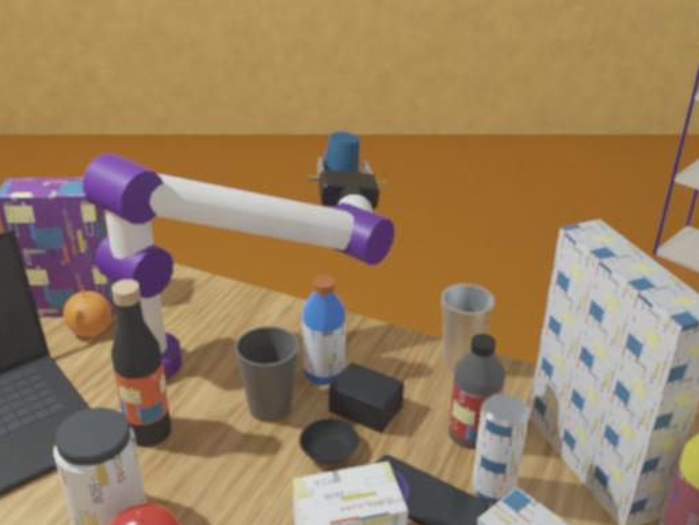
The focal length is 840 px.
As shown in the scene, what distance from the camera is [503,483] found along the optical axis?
3.238 feet

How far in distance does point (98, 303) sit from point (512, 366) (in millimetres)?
623

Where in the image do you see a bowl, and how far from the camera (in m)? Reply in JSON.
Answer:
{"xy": [328, 441], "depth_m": 1.089}

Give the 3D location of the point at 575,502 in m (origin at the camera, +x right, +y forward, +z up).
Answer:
(0.273, 1.013, -0.290)

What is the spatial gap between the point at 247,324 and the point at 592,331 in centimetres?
55.9

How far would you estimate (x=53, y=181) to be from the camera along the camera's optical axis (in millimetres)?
1241

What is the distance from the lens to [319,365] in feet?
3.84

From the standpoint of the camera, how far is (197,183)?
1.09 metres

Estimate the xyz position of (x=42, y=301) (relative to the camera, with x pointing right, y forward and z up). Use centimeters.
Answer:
(-47.8, 129.7, -6.1)

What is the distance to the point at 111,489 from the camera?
0.91 meters

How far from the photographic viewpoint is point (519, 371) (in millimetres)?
1220

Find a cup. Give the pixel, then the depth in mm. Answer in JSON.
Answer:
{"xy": [267, 379], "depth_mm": 1069}

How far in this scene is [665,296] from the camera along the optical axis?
861mm

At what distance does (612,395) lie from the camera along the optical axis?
0.95m

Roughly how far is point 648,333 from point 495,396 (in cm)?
19.3
